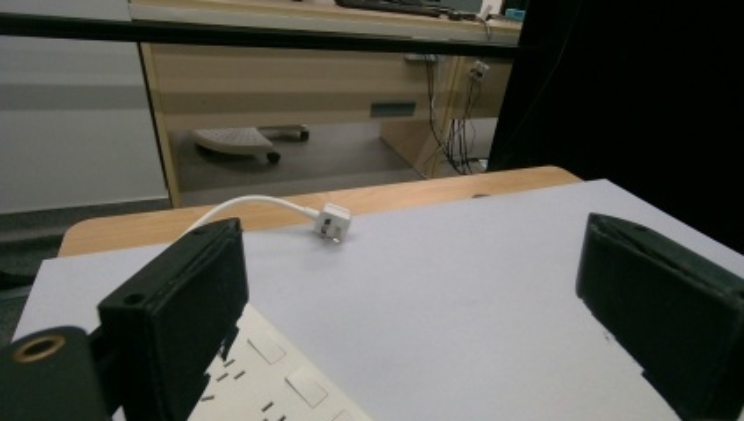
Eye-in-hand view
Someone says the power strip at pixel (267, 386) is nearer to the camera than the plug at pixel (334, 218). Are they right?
yes
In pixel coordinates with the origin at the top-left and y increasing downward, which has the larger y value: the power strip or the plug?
the power strip
